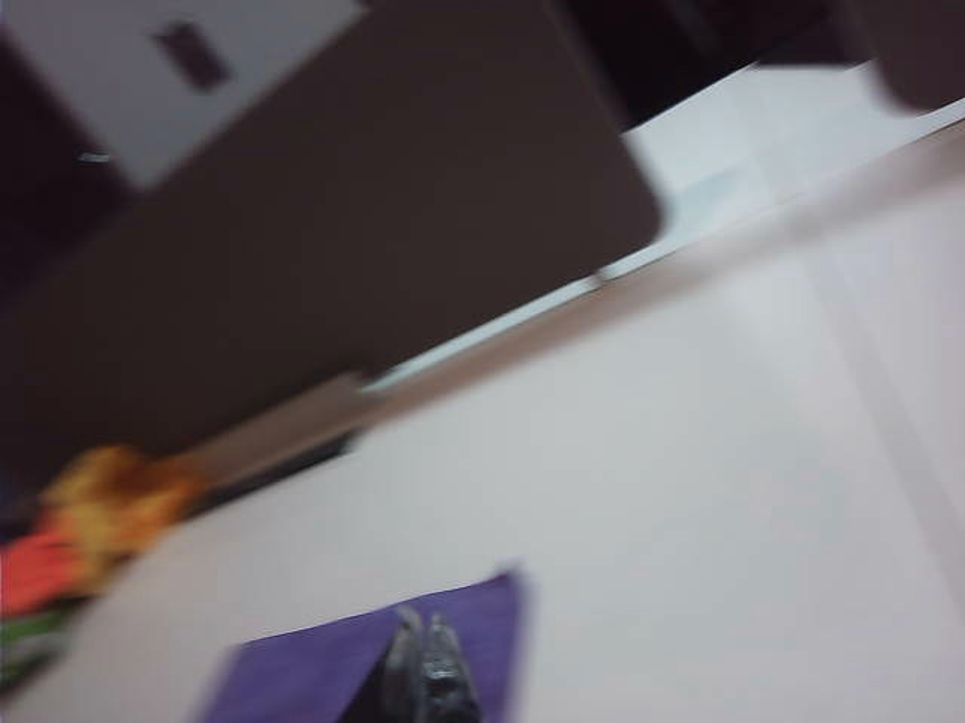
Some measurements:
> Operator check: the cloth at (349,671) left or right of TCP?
Left
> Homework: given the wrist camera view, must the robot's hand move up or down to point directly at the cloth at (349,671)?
Down
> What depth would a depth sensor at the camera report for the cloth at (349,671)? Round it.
Roughly 44 cm
